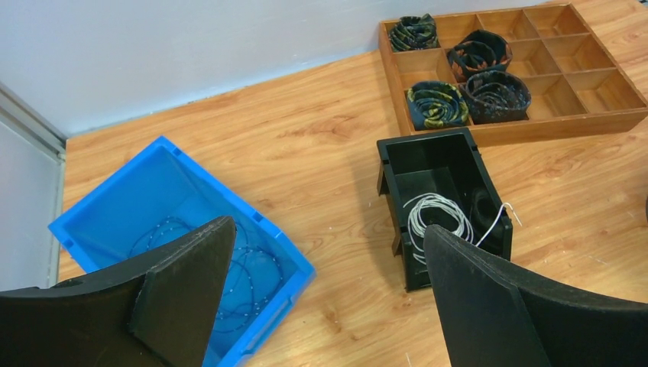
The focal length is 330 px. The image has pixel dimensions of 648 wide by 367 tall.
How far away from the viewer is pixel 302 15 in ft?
1.74

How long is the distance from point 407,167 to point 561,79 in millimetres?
291

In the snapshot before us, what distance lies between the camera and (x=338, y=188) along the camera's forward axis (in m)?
0.48

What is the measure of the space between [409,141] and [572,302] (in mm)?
368

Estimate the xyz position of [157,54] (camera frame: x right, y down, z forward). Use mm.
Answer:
(-266, -204, 504)

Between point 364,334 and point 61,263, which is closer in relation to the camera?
point 364,334

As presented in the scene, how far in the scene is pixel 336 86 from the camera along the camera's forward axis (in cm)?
57.9

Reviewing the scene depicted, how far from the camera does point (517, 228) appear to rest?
0.43 m

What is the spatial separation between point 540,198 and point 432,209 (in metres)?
0.15

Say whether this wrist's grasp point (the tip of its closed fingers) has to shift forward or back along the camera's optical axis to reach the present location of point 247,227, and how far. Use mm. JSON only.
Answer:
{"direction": "forward", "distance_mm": 252}

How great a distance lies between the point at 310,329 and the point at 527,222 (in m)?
0.32

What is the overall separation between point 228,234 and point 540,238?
0.43 meters

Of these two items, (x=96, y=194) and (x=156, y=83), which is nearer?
(x=96, y=194)

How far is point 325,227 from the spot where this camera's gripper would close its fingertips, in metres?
0.30

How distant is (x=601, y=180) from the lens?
0.46 meters

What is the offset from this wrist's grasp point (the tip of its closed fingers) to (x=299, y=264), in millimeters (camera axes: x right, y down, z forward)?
(-31, 64, 201)

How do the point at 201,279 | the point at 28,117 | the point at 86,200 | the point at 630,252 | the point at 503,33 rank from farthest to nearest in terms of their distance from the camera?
the point at 503,33, the point at 28,117, the point at 630,252, the point at 86,200, the point at 201,279

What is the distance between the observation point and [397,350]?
37.0 cm

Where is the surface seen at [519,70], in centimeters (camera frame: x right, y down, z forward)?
(33.1, -20.3, 57.1)

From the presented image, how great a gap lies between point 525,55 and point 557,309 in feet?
2.11

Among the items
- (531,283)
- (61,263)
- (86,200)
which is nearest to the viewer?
(531,283)

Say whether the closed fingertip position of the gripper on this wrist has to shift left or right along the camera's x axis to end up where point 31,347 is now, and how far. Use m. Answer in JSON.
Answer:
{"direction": "left", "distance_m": 0.048}

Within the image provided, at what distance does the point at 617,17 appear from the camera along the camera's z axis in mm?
632

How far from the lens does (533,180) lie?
0.47 m

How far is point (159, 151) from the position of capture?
1.277ft

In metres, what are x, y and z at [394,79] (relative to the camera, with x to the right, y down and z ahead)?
(0.103, -0.171, 0.522)
